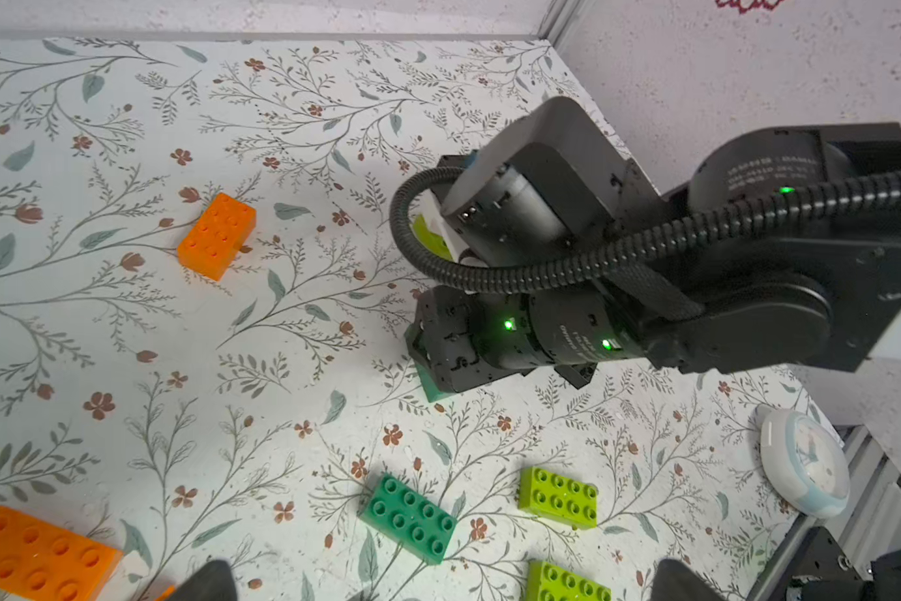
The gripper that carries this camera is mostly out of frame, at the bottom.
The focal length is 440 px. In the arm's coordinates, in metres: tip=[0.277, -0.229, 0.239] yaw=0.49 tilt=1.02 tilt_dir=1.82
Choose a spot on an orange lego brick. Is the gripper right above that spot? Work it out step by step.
Orange lego brick: at (21, 556)
Where the gripper would land: (318, 589)
Error right in the picture ≈ -0.156 m
Error up in the picture ≈ 0.013 m
Picture right, in the arm's axes = (cos(yaw), sin(yaw)) = (cos(0.49), sin(0.49)) = (0.882, 0.471)
Picture up, in the arm's axes = (-sin(yaw), cos(yaw)) = (-0.471, 0.882)
Move = error right × picture right + error up × picture up = -0.156 × (0.882, 0.471) + 0.013 × (-0.471, 0.882) = (-0.144, -0.062) m
Target = tip + move = (0.277, -0.229) + (-0.144, -0.062) = (0.133, -0.291) m
Length of the move = √((-0.144)² + (-0.062)²) = 0.157 m
Lined up (within 0.02 m)? 0.157 ≥ 0.02, so no
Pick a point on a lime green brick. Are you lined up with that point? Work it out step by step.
Lime green brick: at (561, 594)
Where the gripper would land: (318, 589)
Error right in the picture ≈ 0.173 m
Error up in the picture ≈ -0.004 m
Picture right, in the arm's axes = (cos(yaw), sin(yaw)) = (cos(0.49), sin(0.49)) = (0.882, 0.471)
Picture up, in the arm's axes = (-sin(yaw), cos(yaw)) = (-0.471, 0.882)
Move = error right × picture right + error up × picture up = 0.173 × (0.882, 0.471) + (-0.004) × (-0.471, 0.882) = (0.154, 0.078) m
Target = tip + move = (0.277, -0.229) + (0.154, 0.078) = (0.431, -0.151) m
Length of the move = √(0.154² + 0.078²) = 0.173 m
Lined up (within 0.02 m)? 0.173 ≥ 0.02, so no
